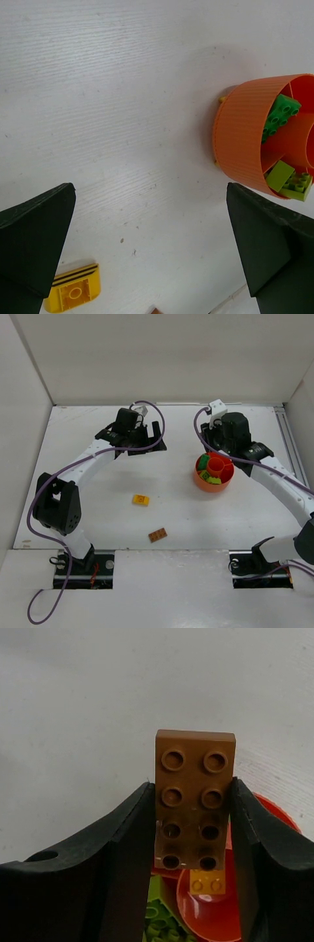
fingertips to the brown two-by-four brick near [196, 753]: 2.0 centimetres
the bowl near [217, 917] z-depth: 24.8 centimetres
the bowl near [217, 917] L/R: right
